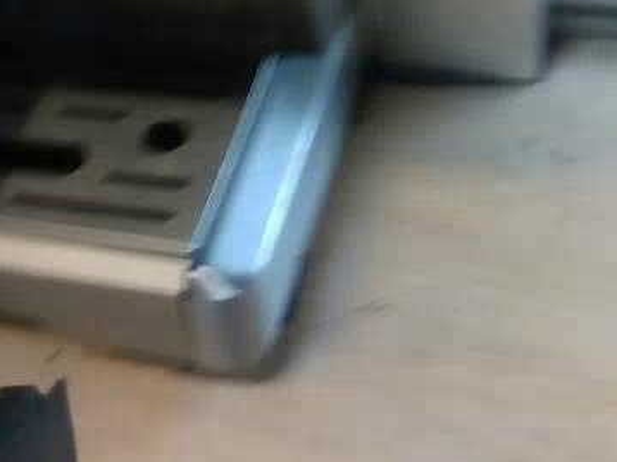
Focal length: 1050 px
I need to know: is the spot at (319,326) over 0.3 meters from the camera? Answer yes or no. Yes
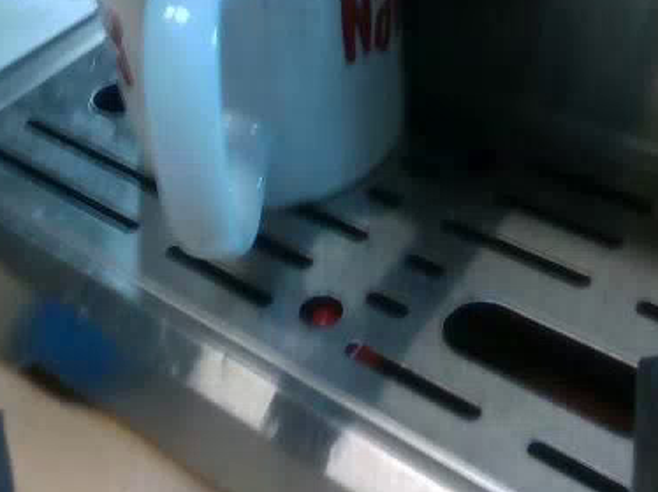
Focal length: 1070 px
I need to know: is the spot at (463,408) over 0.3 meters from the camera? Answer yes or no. No
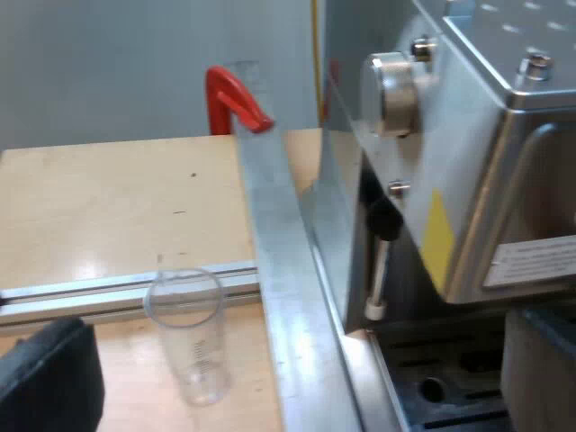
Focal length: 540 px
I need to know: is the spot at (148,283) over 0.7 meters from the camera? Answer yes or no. No
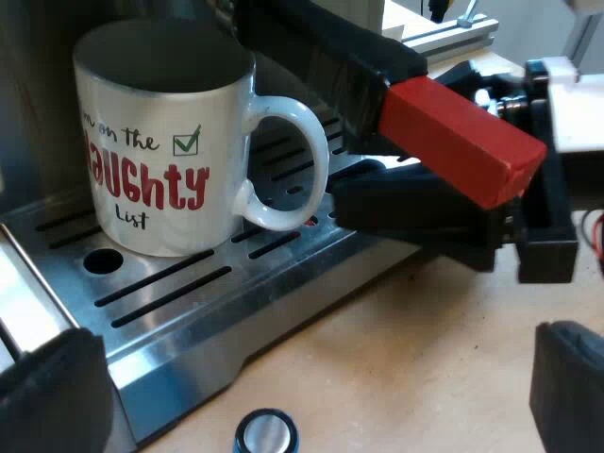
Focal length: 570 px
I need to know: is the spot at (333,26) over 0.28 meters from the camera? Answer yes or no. No
